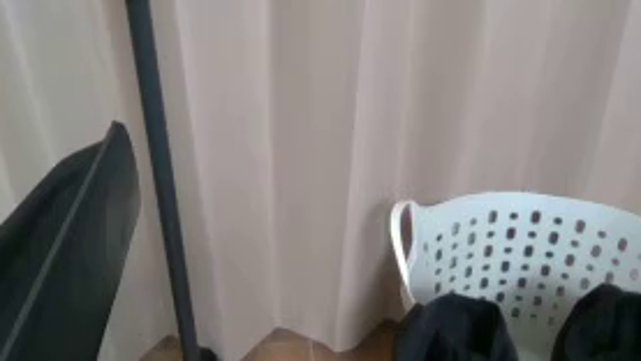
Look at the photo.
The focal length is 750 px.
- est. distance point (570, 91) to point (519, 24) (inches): 6.0
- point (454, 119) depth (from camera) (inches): 42.2
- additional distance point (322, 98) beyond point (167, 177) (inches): 8.1
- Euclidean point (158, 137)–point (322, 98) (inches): 11.7
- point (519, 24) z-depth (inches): 38.7
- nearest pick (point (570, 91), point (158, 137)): point (158, 137)
